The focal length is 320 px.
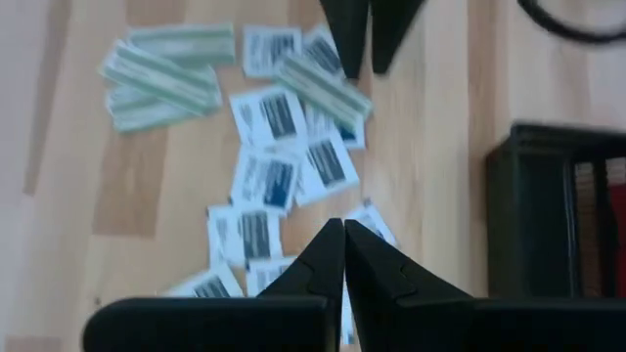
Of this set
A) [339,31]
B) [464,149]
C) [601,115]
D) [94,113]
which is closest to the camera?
[339,31]

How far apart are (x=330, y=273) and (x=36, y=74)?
0.31 meters

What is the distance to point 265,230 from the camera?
10.05 inches

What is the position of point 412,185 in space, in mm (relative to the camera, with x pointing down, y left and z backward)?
(8, -87, -279)

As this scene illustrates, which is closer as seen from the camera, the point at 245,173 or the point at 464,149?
the point at 245,173

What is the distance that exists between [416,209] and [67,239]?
27.8cm

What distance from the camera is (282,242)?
25.7 cm

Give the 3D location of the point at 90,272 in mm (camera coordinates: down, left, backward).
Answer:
(72, 167, -236)

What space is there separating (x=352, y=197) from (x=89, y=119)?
0.22 metres

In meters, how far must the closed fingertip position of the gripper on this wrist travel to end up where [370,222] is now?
0.17

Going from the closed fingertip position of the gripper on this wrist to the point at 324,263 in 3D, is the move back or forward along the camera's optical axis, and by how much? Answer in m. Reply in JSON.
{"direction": "back", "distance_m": 0.037}

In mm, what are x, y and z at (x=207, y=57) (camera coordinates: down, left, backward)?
(-101, 89, -268)

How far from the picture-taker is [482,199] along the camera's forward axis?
0.29 metres

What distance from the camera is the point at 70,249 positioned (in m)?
0.24

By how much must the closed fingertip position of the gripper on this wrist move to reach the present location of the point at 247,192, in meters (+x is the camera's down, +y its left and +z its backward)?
(-0.006, 0.063, -0.148)

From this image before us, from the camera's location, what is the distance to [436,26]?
305 mm

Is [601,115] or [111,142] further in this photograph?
[601,115]

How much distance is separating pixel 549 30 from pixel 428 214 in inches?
9.21

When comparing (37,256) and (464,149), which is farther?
(464,149)

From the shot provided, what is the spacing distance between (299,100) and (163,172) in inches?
4.98

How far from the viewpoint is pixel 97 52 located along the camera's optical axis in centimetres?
25.9

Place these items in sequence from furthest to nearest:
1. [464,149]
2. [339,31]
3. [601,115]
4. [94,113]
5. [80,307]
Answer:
[601,115] > [464,149] > [94,113] > [80,307] > [339,31]

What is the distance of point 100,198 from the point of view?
24.4 centimetres

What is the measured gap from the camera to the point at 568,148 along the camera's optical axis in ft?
0.90

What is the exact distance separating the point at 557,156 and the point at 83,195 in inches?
15.94

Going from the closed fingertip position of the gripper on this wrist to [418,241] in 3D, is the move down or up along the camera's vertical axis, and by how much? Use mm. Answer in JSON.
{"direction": "down", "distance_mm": 37}

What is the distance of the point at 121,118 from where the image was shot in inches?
9.92
